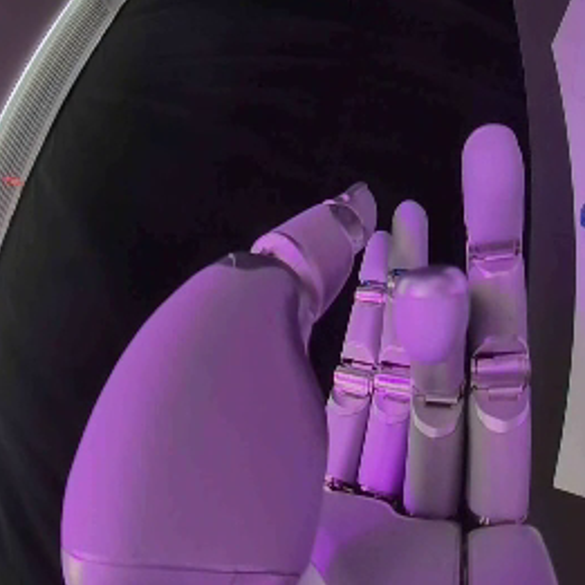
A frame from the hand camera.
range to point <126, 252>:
78.3 centimetres
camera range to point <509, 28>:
68.0 centimetres
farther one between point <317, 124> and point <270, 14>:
point <270, 14>
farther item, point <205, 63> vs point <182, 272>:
point <205, 63>
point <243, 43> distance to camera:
86.0 centimetres
